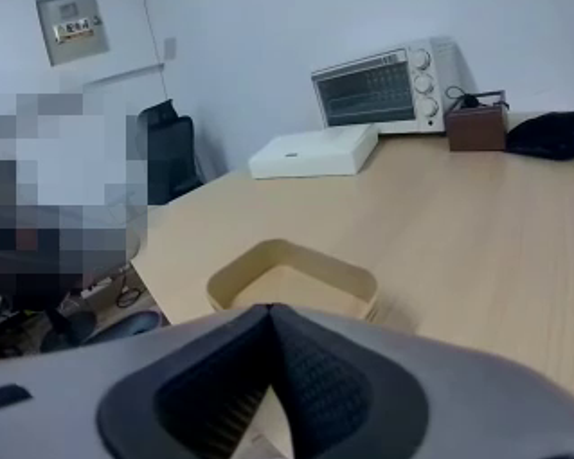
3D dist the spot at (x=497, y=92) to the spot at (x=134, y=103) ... 89.8 in
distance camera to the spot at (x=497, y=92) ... 22.2 in
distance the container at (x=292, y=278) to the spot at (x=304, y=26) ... 45.4 in
